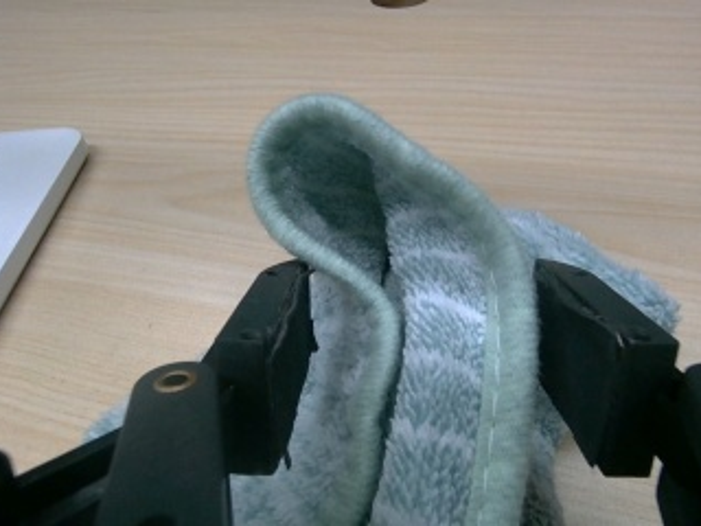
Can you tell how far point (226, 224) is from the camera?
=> approx. 211 mm
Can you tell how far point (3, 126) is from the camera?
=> approx. 303 mm
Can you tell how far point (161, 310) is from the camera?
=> approx. 182 mm
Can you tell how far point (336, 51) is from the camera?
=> approx. 327 mm
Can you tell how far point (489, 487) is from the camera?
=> approx. 73 mm
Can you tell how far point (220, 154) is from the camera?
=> approx. 251 mm
